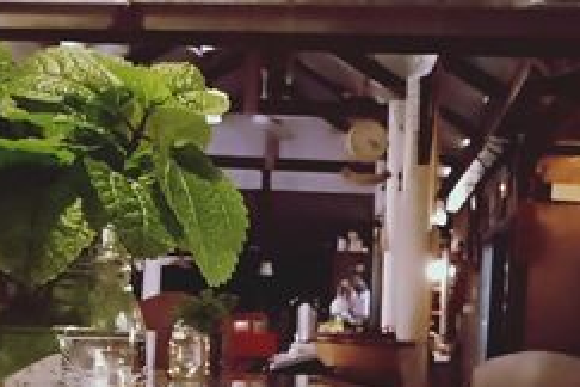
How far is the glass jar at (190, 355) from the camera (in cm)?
357.4
